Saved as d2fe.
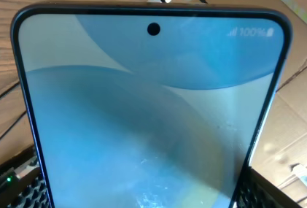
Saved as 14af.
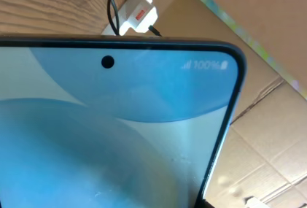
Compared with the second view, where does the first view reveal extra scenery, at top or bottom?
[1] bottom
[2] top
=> 1
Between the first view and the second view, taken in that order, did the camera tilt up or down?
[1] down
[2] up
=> 2
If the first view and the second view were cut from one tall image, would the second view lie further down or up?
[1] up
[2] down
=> 1
